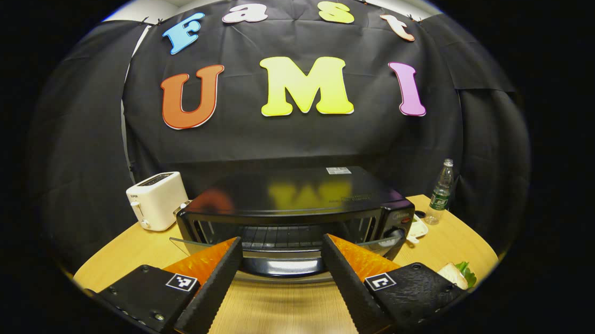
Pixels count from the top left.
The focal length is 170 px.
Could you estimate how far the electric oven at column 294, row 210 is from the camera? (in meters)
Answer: ~0.187 m
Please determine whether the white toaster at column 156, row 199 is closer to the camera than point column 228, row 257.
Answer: no
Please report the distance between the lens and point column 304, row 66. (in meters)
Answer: ~0.557 m
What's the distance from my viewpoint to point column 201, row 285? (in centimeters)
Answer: ~6.2 cm
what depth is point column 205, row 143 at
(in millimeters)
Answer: ~551 mm
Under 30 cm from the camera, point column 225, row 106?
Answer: no
